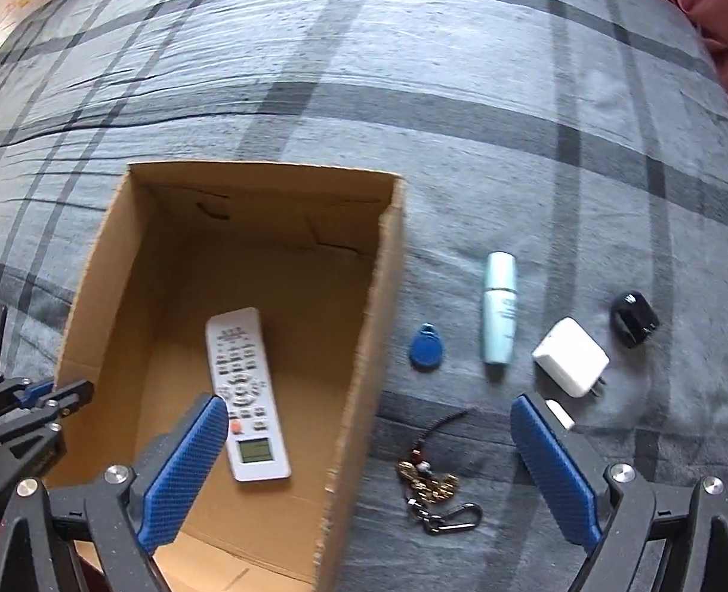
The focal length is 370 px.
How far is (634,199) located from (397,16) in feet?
1.221

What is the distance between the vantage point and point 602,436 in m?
0.237

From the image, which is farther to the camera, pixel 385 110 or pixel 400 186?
pixel 385 110

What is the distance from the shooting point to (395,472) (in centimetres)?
25.5

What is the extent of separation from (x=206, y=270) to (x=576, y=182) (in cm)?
35.8

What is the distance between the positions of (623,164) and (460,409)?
306mm

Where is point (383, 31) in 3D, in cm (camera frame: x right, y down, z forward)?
(2.3, -33.3, 37.8)

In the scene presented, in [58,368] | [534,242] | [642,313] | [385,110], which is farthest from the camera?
[385,110]

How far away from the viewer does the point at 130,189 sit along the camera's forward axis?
0.234 metres

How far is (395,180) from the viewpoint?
195 mm

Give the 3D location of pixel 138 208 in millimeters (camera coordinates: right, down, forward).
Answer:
(-178, -68, 245)

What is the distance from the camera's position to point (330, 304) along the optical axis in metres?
0.293

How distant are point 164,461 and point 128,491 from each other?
0.044 feet

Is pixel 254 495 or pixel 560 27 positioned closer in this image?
pixel 254 495

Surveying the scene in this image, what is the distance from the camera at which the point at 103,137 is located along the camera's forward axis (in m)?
0.398

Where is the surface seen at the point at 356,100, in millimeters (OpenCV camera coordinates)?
(-9, -205, 348)

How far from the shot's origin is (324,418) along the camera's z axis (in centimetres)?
26.9

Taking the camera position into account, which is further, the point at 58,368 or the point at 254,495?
the point at 254,495

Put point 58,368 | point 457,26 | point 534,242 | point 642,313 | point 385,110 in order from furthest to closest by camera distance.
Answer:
1. point 457,26
2. point 385,110
3. point 534,242
4. point 642,313
5. point 58,368

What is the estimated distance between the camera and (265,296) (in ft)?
0.983

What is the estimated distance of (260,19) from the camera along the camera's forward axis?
416mm

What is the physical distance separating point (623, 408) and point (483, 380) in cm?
13.0

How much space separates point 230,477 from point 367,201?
0.783 ft
